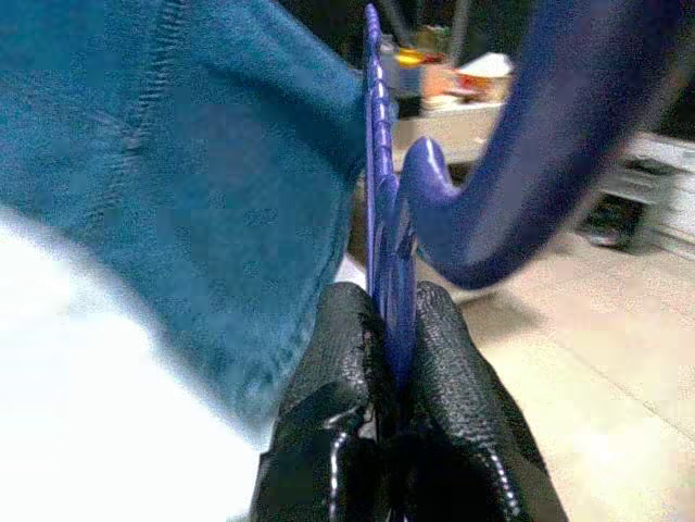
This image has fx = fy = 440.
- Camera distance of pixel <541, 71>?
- ~48 mm
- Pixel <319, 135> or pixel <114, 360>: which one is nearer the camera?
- pixel <319, 135>
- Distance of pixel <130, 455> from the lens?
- ~199 mm
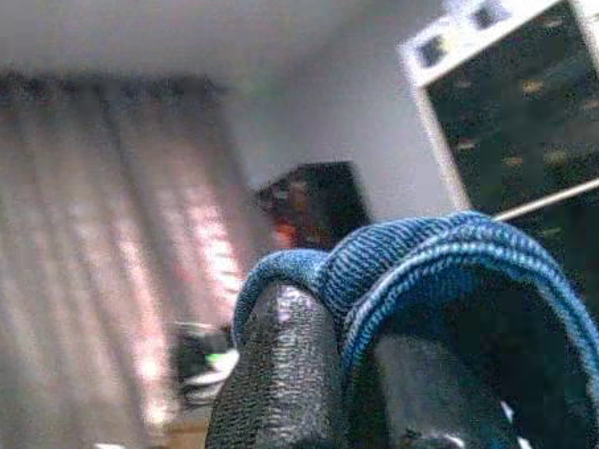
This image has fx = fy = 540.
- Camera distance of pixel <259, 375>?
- ~62 mm
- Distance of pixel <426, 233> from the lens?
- ~72 mm
